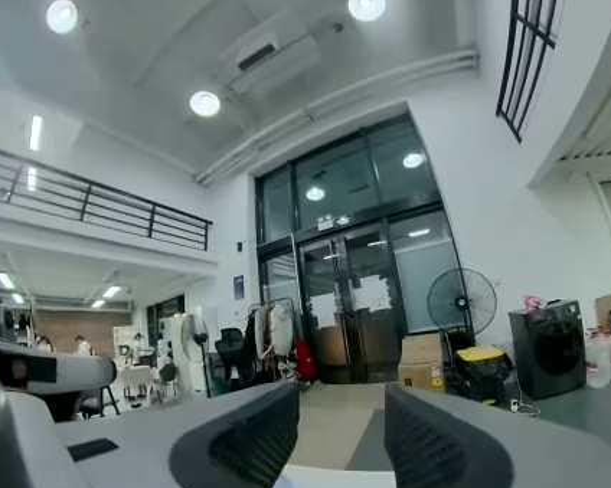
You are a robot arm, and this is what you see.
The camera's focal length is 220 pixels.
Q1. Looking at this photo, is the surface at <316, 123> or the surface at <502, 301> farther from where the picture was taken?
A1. The surface at <316, 123>

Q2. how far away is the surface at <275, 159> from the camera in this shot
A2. About 5.19 m

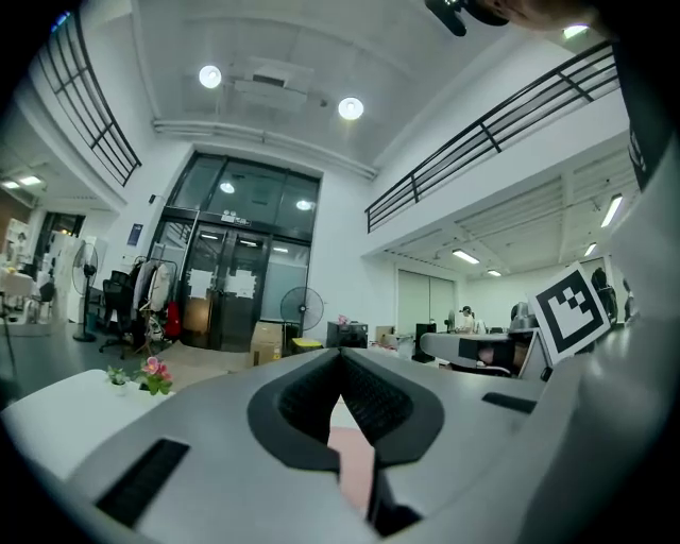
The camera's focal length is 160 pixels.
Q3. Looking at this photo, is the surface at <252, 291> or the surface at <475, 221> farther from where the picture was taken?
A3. The surface at <252, 291>

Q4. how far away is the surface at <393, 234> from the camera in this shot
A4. About 3.28 m

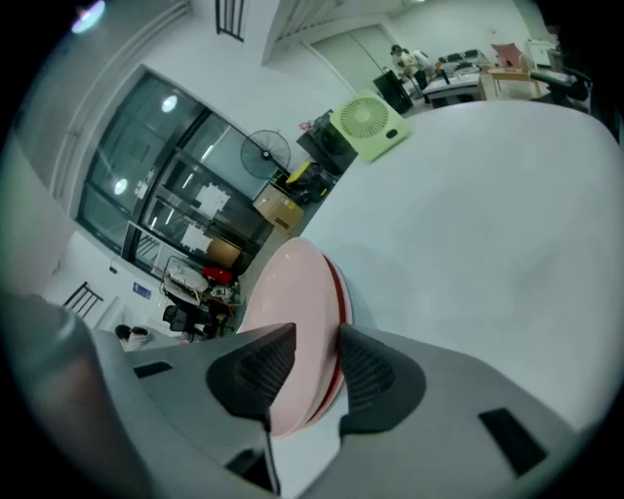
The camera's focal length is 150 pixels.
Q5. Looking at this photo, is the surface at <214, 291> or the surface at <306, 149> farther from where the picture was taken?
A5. The surface at <214, 291>

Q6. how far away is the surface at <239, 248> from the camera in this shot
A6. About 3.28 m

